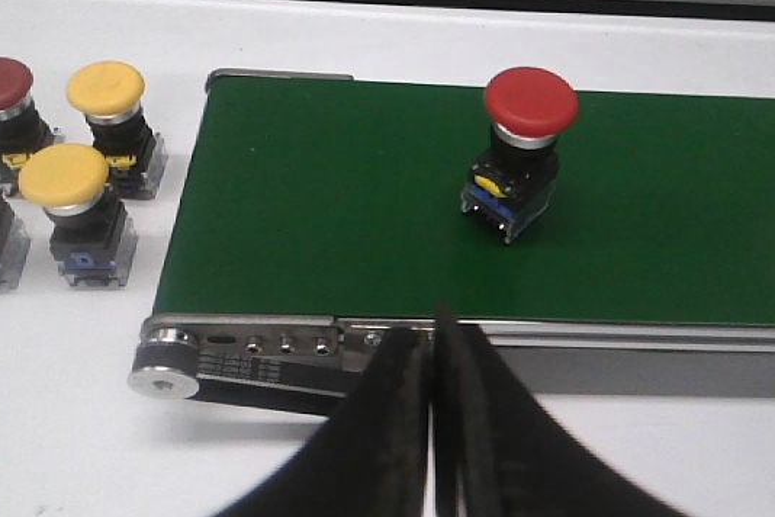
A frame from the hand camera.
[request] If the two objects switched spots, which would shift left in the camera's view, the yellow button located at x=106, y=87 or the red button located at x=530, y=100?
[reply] the red button
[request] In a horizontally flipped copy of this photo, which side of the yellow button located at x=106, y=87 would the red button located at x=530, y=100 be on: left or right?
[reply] left
